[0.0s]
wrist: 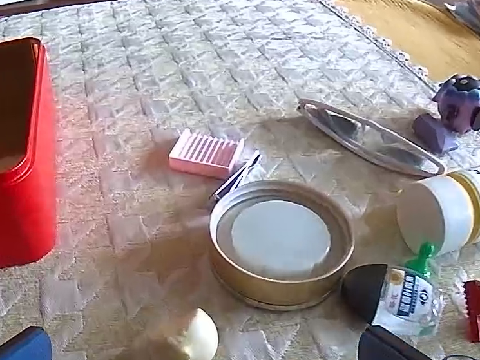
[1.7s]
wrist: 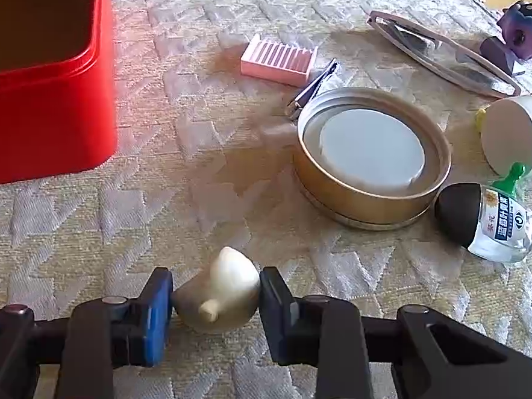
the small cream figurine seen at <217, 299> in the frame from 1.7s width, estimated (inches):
1
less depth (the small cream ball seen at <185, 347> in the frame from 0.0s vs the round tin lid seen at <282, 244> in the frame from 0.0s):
small cream ball
